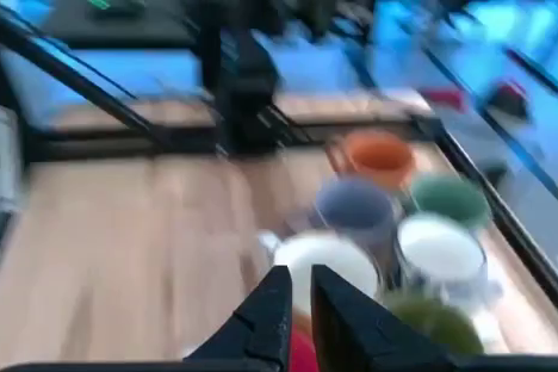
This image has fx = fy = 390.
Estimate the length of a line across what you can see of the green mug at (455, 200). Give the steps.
Real size: about 8.9 cm
Edge pixels: (409, 186), (490, 211)
Size in the image = sqrt((490 - 409)^2 + (211 - 186)^2) = 85 px
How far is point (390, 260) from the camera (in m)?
0.386
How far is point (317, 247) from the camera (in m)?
0.348
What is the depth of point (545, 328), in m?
0.484
